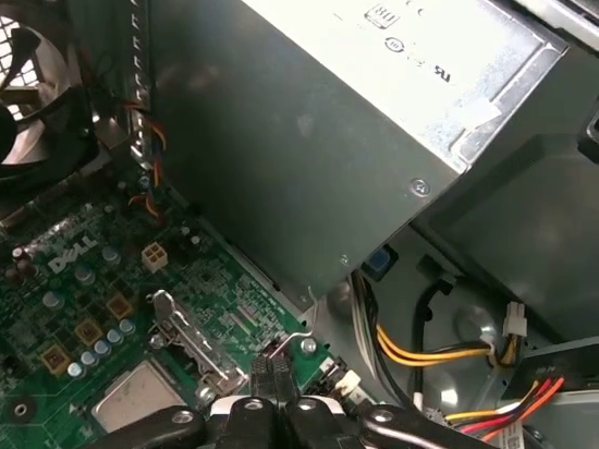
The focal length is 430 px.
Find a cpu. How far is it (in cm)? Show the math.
Pixel: (136, 392)
Endpoints: (94, 407), (172, 380)
Size in pixels = √((172 − 94)² + (407 − 380)²) = 83 px
Real size ≈ 3.6 cm
Depth = focal length × real size / size in pixels = 430 × 3.6 / 83 = 18.7 cm
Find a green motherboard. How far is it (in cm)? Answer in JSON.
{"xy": [45, 302], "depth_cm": 21.0}
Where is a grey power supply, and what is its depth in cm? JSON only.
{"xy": [338, 105], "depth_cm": 13.1}
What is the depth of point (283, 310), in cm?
23.5
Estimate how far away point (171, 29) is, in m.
0.17
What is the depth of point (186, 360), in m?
0.21
